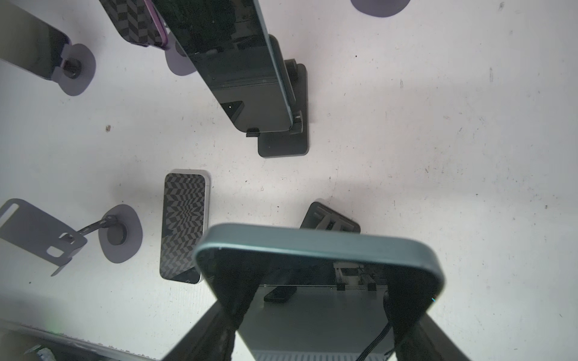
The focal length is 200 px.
(1) How far is it from the spot at pixel (x=445, y=189) over to the flat phone located at (x=184, y=225)? In inches, please. Round it. Return JSON.
Solution: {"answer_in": 14}
(2) Quick one: depth of the flat phone located at (x=184, y=225)? In inches, please. Round it. Return JSON.
Solution: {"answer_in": 12}
(3) camera to the spot at pixel (x=385, y=114) distance pls
In inches, please. Round it. Return JSON.
Solution: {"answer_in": 10}
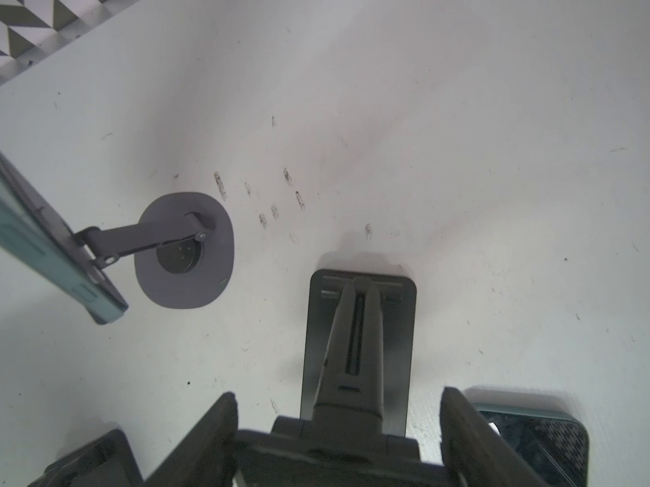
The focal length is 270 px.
(4) How far is it from the spot at pixel (x=287, y=458) over to the spot at pixel (x=518, y=66)? In inches, please. Round it. Return JSON.
Solution: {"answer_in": 9}
(5) Quick one: depth of the phone located at (x=538, y=442)? In inches, please. Round it. Return JSON.
Solution: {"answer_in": 6}
(6) camera to the spot at pixel (x=321, y=18) distance pls
In inches, please. Round it. Return JSON.
Solution: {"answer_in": 8}
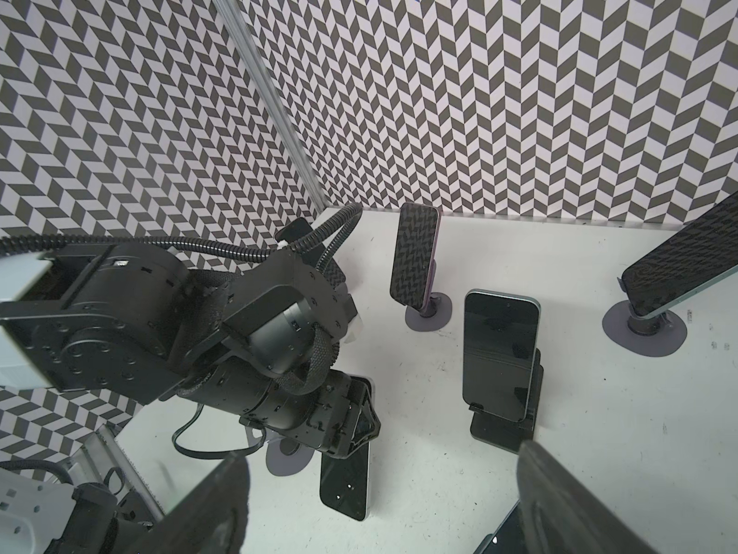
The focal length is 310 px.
(7) How far is it from the green-edged phone located at (x=499, y=354) over to the tabletop located at (x=593, y=456)? In inches, please. Round it. Return JSON.
Solution: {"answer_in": 6}
(8) Quick one: depth of the green-edged phone located at (x=499, y=354)? In inches, please. Round it. Return JSON.
Solution: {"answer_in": 13}
(9) camera to the pale-edged phone located at (x=704, y=249) distance pls
In inches, please. Round it. Return JSON.
Solution: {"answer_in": 12}
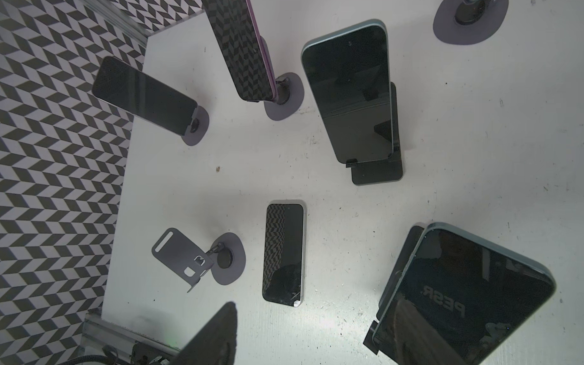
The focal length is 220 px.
(10) How far is it from the table located at (x=448, y=196) over to the spot at pixel (x=346, y=296)? In inches, please. Round it. Return JSON.
Solution: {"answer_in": 7}
(11) Quick one: depth of the table located at (x=448, y=196)? In inches, please. Round it. Return JSON.
Solution: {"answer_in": 10}
(12) camera to the phone stand located at (x=175, y=256) distance pls
In inches, please. Round it. Return JSON.
Solution: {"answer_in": 13}
